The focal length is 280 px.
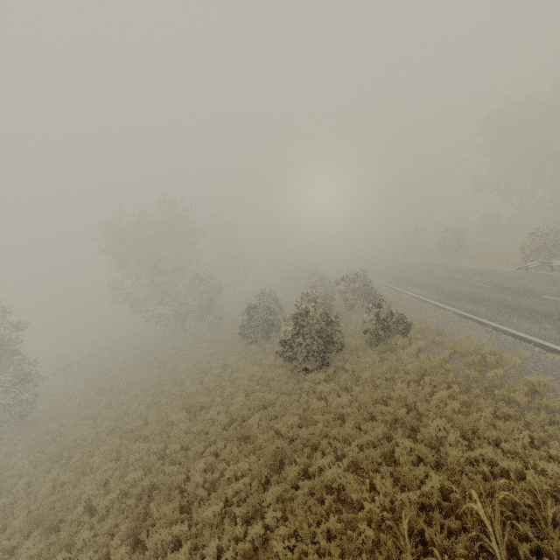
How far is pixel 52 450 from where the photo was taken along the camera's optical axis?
49.4 ft

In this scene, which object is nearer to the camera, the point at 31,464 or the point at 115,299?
the point at 31,464

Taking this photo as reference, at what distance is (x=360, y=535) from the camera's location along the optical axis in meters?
6.65

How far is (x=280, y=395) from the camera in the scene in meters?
14.2

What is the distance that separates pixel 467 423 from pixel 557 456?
6.71 ft

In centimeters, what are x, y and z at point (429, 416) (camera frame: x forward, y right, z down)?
(911, 485, 446)

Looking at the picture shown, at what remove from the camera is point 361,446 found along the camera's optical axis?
29.8 feet

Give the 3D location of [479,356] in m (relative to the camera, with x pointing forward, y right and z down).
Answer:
(11.04, 7.88, 3.02)

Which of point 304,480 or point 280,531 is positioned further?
point 304,480

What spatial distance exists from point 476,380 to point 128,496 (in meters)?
13.5

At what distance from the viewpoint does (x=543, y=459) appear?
6922 mm

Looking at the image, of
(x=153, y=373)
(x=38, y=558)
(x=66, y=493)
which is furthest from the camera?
(x=153, y=373)

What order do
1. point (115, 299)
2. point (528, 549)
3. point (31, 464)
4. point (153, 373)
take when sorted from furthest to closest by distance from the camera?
point (115, 299), point (153, 373), point (31, 464), point (528, 549)

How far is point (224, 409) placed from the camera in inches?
558

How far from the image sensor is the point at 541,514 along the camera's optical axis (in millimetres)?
5371

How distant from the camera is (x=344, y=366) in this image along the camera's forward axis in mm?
14922

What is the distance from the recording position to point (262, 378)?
16281mm

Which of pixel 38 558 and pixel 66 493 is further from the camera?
pixel 66 493

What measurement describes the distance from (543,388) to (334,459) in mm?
6933
